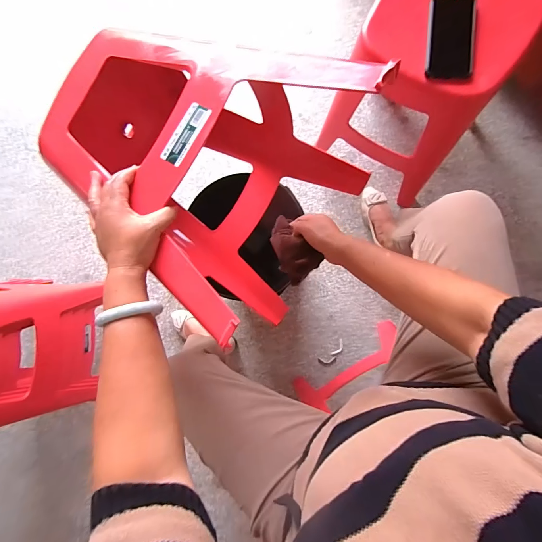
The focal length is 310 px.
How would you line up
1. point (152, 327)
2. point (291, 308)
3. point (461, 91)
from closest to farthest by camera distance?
point (152, 327)
point (461, 91)
point (291, 308)

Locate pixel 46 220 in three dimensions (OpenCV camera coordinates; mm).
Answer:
(-877, -197, 1160)

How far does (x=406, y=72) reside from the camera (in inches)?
23.06

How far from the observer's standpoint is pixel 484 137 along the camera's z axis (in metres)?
1.00

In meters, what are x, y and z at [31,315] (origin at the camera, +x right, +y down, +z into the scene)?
(-0.591, 0.109, 0.739)

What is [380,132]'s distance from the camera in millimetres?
1040

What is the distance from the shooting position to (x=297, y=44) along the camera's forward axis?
3.697 ft

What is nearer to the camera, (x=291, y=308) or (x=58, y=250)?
(x=291, y=308)

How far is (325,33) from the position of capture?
42.81 inches

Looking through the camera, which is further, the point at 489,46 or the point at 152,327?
the point at 489,46

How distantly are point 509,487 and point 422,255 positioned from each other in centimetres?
41.2

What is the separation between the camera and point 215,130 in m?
0.67

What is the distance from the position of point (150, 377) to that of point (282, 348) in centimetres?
75.0

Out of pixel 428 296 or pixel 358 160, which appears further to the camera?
pixel 358 160

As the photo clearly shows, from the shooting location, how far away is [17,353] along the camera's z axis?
0.70 meters

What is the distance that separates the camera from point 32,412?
742 mm

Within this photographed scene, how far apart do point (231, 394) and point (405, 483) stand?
0.36 m

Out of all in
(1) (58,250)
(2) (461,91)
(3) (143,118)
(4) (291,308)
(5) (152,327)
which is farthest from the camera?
(1) (58,250)

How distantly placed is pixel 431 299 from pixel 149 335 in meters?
0.33

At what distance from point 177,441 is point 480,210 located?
0.57 meters

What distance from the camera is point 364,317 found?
1031 millimetres

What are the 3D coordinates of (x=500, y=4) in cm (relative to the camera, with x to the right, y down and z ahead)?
(41.2, -48.0, 56.3)

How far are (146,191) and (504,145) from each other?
3.677ft
